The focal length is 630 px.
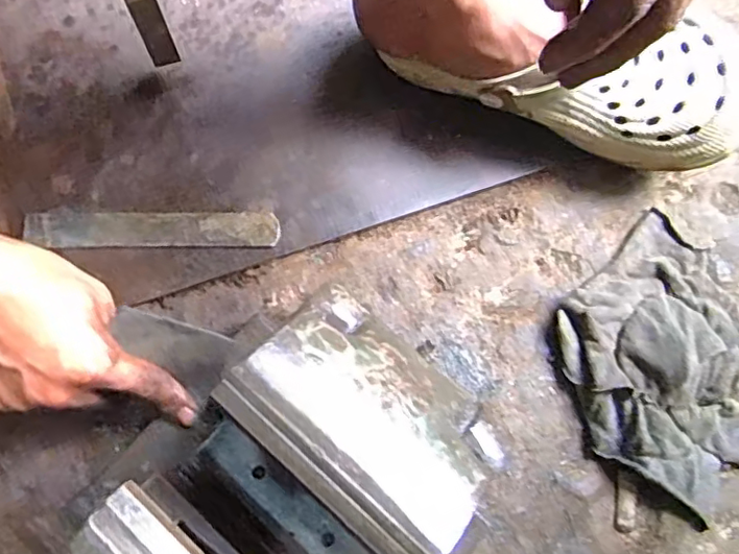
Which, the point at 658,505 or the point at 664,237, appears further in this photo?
the point at 664,237

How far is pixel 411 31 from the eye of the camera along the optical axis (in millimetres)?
388

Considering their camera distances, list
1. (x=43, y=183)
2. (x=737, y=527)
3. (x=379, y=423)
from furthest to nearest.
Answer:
(x=43, y=183) > (x=737, y=527) > (x=379, y=423)

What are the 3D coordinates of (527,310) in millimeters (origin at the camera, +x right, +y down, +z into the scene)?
(106, 22, 423)

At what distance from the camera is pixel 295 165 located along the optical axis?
1.448ft

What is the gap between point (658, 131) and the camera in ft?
1.29

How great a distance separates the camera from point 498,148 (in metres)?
0.45

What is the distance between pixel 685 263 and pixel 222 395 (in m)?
0.33

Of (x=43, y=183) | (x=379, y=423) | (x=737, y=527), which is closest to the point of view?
(x=379, y=423)

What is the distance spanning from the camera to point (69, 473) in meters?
0.39

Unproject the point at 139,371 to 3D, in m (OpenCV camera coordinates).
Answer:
(-0.128, 0.053, 0.349)

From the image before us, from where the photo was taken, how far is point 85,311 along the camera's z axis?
33.0 centimetres

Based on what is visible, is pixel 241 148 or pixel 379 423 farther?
pixel 241 148

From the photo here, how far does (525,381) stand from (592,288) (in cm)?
7.6

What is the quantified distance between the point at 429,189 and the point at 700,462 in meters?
0.24

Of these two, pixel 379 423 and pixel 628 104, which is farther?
pixel 628 104

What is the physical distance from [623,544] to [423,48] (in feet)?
1.09

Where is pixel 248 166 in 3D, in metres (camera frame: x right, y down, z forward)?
(-0.084, -0.078, 0.440)

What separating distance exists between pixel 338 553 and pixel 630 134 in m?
0.30

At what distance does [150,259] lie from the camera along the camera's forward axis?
1.370ft

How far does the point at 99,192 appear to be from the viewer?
42.6 cm

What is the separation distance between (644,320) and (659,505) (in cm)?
11.4

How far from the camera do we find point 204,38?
0.47 m
